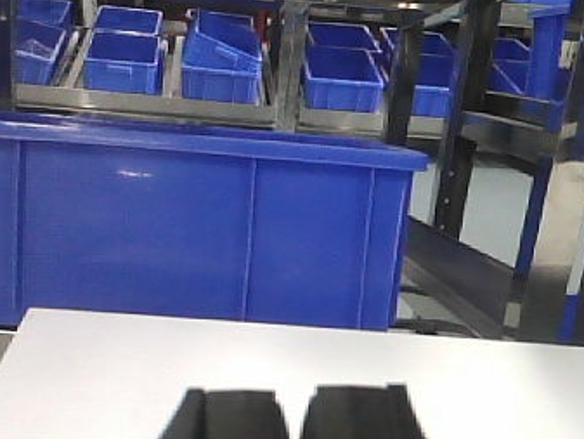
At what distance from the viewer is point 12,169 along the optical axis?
2.246 ft

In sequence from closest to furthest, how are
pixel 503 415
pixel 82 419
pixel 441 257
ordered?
pixel 82 419 → pixel 503 415 → pixel 441 257

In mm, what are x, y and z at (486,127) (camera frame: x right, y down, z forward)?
(283, -134, 1251)

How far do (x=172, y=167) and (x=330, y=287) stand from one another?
0.545ft

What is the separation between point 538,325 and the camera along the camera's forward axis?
0.764 metres

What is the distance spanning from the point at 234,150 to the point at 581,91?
28.5 cm

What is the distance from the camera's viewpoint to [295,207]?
710 mm

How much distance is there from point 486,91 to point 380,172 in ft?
2.236

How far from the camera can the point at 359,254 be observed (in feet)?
2.369

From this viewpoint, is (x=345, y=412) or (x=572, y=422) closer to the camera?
(x=345, y=412)

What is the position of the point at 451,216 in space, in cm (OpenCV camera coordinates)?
(26.7, -0.6, 143.3)

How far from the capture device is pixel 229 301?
721 millimetres

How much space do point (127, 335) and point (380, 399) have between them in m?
0.522

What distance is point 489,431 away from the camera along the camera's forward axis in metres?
0.547

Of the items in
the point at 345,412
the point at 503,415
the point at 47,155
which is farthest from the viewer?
the point at 47,155

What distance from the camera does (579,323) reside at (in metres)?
0.815

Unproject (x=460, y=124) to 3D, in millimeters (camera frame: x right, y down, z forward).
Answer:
(269, -152, 1371)

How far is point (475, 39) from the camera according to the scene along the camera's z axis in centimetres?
131.9

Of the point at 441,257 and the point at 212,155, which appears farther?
the point at 441,257

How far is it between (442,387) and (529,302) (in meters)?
0.200

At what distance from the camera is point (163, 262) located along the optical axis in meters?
0.711

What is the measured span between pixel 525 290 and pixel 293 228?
21.6 centimetres

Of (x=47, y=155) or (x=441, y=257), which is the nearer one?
(x=47, y=155)
